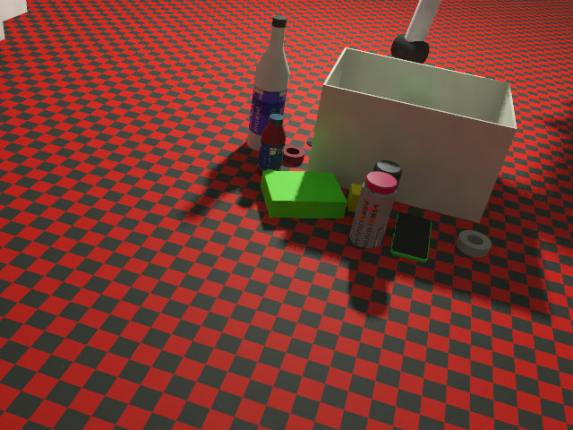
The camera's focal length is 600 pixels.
Seen from the camera, the spot at [276, 149] lies at a depth of 126 centimeters.
The phone at [411, 237] has a depth from the camera of 117 centimeters.
The estimated depth of the spot at [544, 274] from the camera is 115 centimeters.
The distance from the camera to the bottle at [272, 145] is 125 centimeters.
The distance from the camera to the spot at [2, 244] is 99 centimeters.
